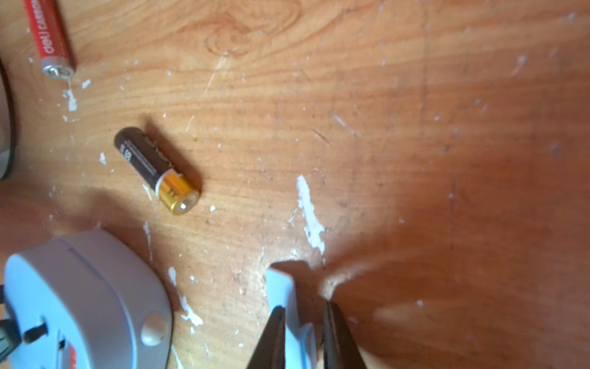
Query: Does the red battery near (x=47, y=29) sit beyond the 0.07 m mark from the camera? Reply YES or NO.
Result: YES.
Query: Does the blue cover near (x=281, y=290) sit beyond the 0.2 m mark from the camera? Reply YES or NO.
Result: NO.
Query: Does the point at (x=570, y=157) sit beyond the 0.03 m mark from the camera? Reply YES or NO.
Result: YES.
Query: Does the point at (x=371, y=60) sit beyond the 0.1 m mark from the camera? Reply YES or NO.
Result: NO.
